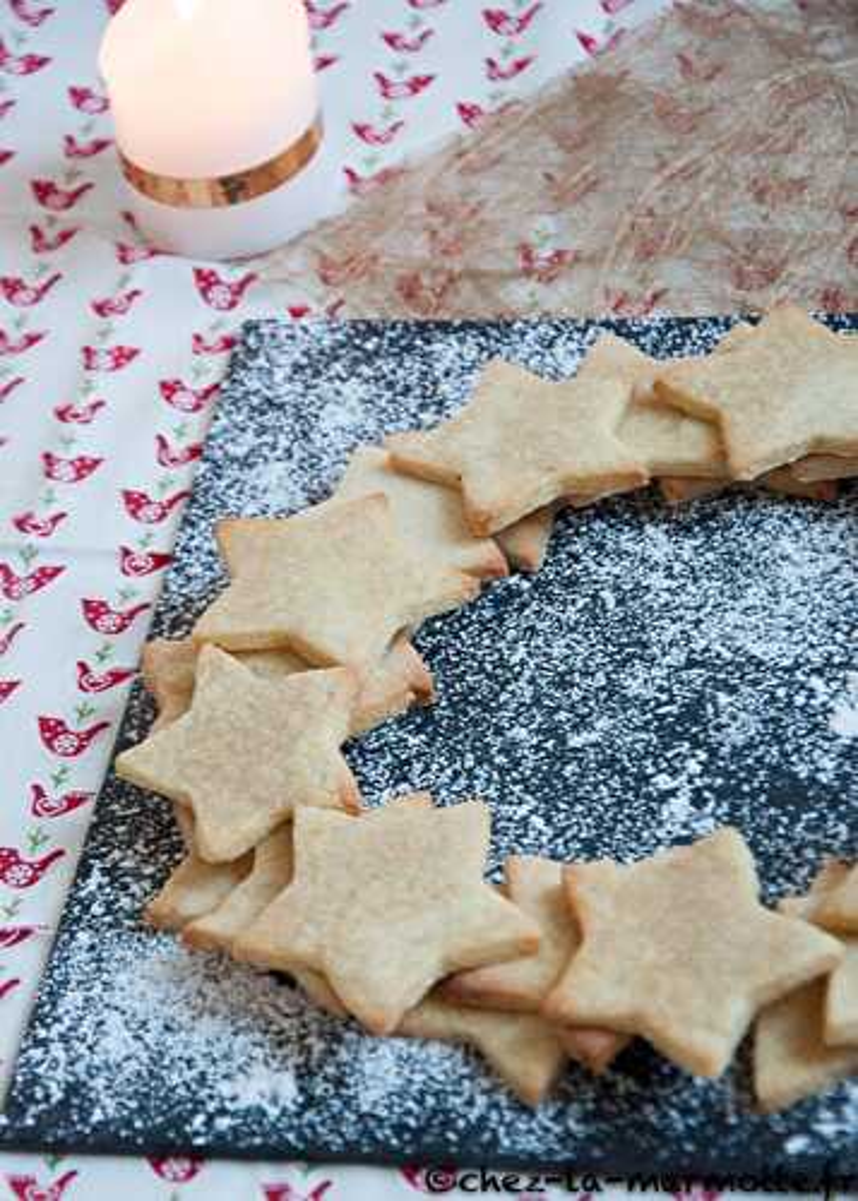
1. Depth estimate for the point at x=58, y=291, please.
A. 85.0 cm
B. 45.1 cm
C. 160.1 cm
A
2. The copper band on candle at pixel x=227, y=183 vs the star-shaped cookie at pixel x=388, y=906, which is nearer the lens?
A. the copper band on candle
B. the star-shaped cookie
B
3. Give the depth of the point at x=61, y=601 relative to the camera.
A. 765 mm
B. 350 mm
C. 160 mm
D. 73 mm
A
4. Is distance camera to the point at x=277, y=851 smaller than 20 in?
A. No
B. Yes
A
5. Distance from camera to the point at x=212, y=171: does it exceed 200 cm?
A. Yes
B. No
B
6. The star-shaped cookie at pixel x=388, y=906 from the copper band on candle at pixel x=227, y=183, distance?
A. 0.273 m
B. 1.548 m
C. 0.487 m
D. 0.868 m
A
